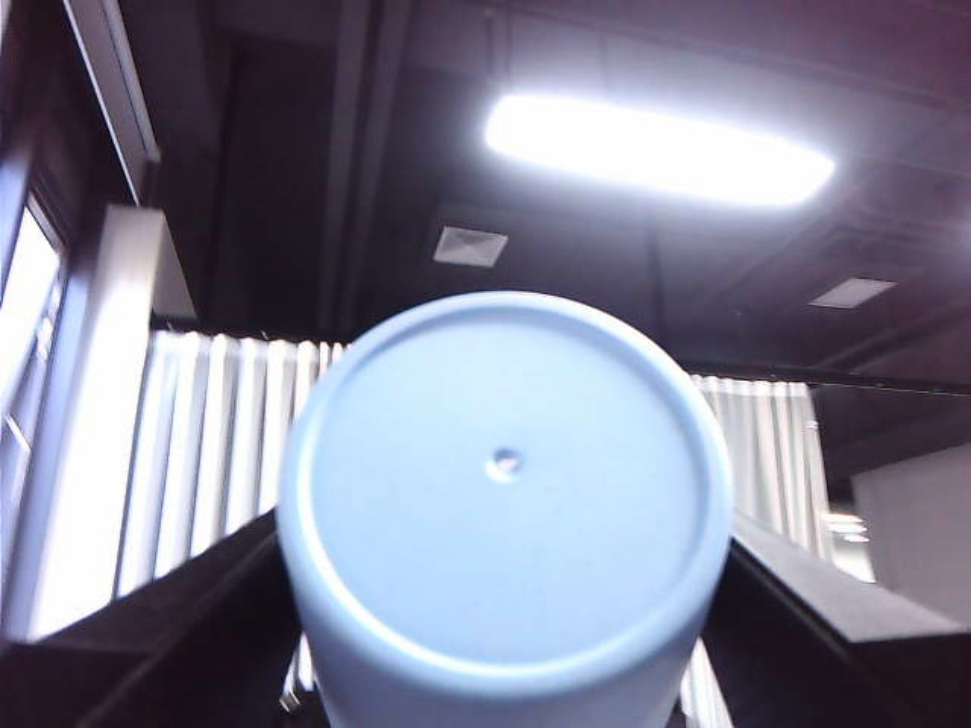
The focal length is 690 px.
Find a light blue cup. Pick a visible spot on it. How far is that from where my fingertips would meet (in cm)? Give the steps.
Where the fingertips would meet: at (496, 504), depth: about 13.3 cm
Light blue cup: at (502, 487), depth: about 9.1 cm
Ahead = object depth - fingertip depth = 9.1 - 13.3 = -4.2 cm
Right of the fingertips: about 0.1 cm
Down from the fingertips: about -1.1 cm
Distance = sqrt(ahead^2 + right^2 + down^2) = sqrt((-4.2)^2 + 0.1^2 + (-1.1)^2) = 4.3 cm
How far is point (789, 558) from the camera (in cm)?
9.8
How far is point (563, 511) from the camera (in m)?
0.089
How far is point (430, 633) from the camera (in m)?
0.079
